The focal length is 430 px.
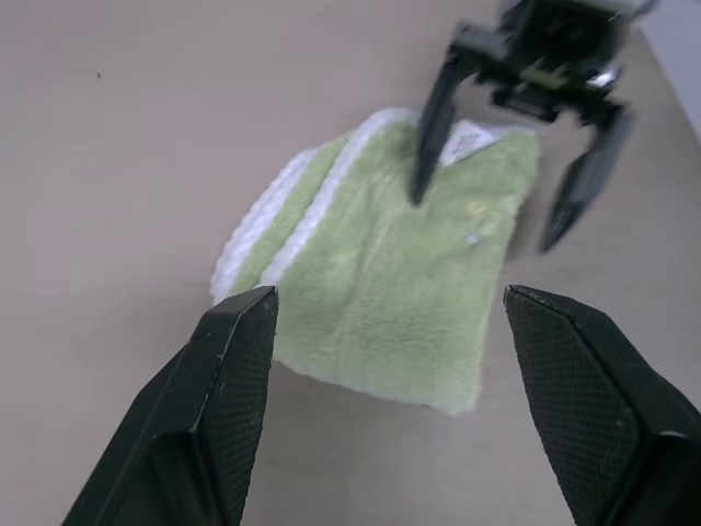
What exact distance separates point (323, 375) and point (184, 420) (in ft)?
0.40

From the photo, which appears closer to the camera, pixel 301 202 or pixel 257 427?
pixel 257 427

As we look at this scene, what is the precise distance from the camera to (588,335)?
7.2 centimetres

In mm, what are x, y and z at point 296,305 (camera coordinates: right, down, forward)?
(-24, 18, 192)

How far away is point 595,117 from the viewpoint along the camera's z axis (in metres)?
0.20

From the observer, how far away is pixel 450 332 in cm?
18.1

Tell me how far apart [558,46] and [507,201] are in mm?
69

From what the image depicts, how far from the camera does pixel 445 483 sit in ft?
0.49

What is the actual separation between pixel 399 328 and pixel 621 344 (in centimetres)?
11.5

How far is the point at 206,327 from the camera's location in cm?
7.6

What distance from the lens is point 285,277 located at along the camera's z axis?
0.20 m

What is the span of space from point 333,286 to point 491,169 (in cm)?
10.0

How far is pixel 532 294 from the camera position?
0.09 meters

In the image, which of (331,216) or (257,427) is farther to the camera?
(331,216)

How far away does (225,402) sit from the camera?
6.7 cm

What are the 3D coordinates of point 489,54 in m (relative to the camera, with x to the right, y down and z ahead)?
(0.063, -0.096, 0.195)

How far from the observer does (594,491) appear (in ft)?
0.22

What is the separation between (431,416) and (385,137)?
0.478 ft

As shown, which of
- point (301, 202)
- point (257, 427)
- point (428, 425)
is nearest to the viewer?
point (257, 427)

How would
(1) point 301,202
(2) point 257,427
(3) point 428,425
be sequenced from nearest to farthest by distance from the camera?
(2) point 257,427
(3) point 428,425
(1) point 301,202

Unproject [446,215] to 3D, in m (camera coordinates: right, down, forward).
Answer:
(0.047, -0.024, 0.211)

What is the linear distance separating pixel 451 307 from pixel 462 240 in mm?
36

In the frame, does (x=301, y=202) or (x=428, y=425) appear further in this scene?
(x=301, y=202)
